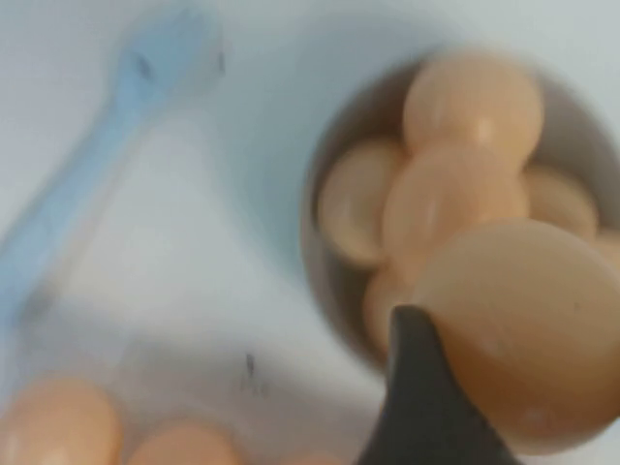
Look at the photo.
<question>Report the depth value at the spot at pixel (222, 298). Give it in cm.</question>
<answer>~25.3 centimeters</answer>
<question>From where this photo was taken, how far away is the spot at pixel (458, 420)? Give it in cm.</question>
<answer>~7.3 centimeters</answer>
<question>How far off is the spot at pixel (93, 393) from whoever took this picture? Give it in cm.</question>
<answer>~21.6 centimeters</answer>
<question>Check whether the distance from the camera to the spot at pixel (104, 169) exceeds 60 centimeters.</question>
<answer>No</answer>
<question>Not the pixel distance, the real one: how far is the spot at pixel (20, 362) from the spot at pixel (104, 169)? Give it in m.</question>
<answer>~0.090 meters</answer>
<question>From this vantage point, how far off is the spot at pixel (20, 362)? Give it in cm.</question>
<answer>~25.1 centimeters</answer>
